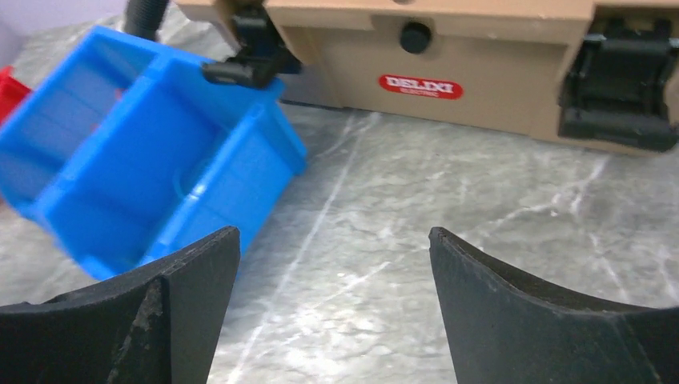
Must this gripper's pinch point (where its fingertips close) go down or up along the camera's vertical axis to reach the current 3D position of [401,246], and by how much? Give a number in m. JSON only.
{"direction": "down", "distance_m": 0.035}

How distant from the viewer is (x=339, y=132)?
1.318 feet

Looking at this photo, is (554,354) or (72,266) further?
(72,266)

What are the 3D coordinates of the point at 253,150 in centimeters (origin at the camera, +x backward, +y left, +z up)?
(-31.1, 8.3, 3.5)

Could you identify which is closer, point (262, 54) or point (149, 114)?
point (262, 54)

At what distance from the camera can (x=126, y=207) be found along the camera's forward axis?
1.225 feet

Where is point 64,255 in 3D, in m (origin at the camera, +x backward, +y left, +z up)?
(-0.435, 0.356, -0.083)

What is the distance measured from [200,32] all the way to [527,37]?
518mm

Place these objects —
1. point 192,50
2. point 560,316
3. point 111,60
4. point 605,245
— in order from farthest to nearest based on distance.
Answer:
point 192,50
point 111,60
point 605,245
point 560,316

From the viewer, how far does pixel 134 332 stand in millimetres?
77

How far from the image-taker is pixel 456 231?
32.1 cm

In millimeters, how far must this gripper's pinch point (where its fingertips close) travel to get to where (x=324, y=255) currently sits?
201

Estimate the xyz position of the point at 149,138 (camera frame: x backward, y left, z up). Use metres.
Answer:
(-0.370, 0.210, 0.055)

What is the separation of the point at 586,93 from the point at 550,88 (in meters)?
0.062

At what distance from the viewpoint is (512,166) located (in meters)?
0.333

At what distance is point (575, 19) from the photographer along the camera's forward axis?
18.0 centimetres

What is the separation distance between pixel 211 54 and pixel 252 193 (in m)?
0.304

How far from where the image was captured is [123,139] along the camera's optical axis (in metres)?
0.347

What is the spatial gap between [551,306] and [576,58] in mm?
205

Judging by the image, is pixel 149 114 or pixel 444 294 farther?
pixel 149 114

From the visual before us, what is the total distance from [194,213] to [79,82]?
0.299 metres

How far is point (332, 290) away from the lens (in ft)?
1.078

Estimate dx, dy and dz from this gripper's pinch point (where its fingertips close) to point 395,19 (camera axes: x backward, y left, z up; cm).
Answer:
(-10.0, -4.1, 14.2)

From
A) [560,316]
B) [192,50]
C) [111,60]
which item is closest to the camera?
[560,316]

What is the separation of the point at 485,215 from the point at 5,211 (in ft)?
2.122

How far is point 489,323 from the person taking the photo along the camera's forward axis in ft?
0.284

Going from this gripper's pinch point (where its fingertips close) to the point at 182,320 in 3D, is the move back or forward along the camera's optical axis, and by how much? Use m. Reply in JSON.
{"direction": "back", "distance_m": 0.051}
